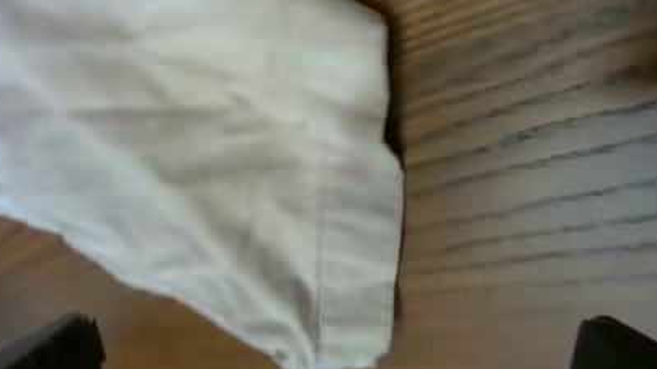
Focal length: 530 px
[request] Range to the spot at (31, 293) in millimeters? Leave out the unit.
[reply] 376
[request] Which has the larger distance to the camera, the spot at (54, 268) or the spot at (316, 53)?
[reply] spot at (54, 268)
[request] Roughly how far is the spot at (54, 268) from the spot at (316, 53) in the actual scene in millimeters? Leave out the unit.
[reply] 265
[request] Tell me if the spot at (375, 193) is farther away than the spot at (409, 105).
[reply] Yes.
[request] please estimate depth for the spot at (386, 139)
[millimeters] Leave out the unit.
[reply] 161
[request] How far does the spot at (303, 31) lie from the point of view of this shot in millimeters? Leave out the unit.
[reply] 145
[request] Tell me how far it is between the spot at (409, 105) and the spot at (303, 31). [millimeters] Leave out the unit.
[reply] 36
